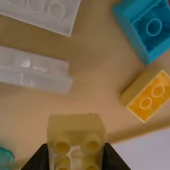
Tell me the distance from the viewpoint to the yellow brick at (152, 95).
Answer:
Around 153 millimetres.
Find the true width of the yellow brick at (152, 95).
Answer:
About 48 millimetres.
